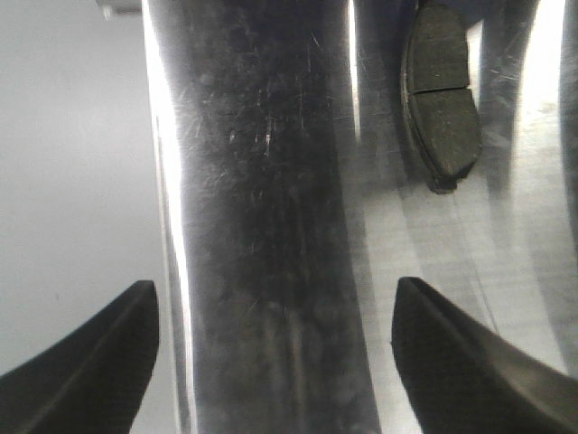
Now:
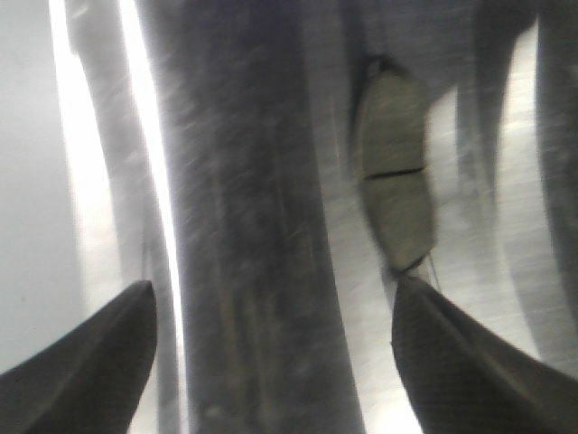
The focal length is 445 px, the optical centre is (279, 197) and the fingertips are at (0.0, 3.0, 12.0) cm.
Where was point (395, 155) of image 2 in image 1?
[440, 74]
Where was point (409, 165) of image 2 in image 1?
[453, 83]
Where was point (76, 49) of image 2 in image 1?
out of view
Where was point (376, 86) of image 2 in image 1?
[420, 14]
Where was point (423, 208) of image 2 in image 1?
[469, 120]
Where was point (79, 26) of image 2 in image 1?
out of view
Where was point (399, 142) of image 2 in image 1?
[443, 62]
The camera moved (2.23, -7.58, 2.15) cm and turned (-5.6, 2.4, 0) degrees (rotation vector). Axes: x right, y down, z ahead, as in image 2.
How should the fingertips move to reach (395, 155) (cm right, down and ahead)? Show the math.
Match in image 1: (440, 74)
Lens distortion: small
Corrected for the turn = (440, 74) rotated by (5.6, -2.4, 0) degrees = (424, 28)
Parallax in y = 28 - 155 = -127 px
Pixels from centre = 28 - 197 = -169 px
Depth = (focal length * move down - pixels from centre * move ahead) / parallax = (445 * (-7.58) - (-169) * 2.15) / (-127) = (-3373.1 - (-363.35)) / (-127) = -3009.75 / (-127) = 23.7 cm
Right of the camera = (x - centre x) * depth / focal length = (395 - 279) * 23.7 / 445 = 6.2 cm
Down from the camera = (y - centre y) * depth / focal length = (155 - 197) * 23.7 / 445 = -2.2 cm
From the fingertips = (right, down, depth) - fingertips = (6.2, -2.2, 23.7) - (0.0, 3.0, 12.0) = (6.2, -5.2, 11.7) cm
Would the fingertips close on that exact spot? no
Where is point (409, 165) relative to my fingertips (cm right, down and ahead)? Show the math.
Match in image 1: (453, 83)
Lens distortion: small
Corrected for the turn = (453, 83) rotated by (5.6, -2.4, 0) degrees = (437, 37)
Parallax in y = 37 - 165 = -128 px
Pixels from centre = 37 - 197 = -160 px
Depth = (focal length * move down - pixels from centre * move ahead) / parallax = (445 * (-7.58) - (-160) * 2.15) / (-128) = (-3373.1 - (-344)) / (-128) = -3029.1 / (-128) = 23.7 cm
Right of the camera = (x - centre x) * depth / focal length = (409 - 279) * 23.7 / 445 = 6.9 cm
Down from the camera = (y - centre y) * depth / focal length = (165 - 197) * 23.7 / 445 = -1.7 cm
From the fingertips = (right, down, depth) - fingertips = (6.9, -1.7, 23.7) - (0.0, 3.0, 12.0) = (6.9, -4.7, 11.7) cm
Would the fingertips close on that exact spot? no
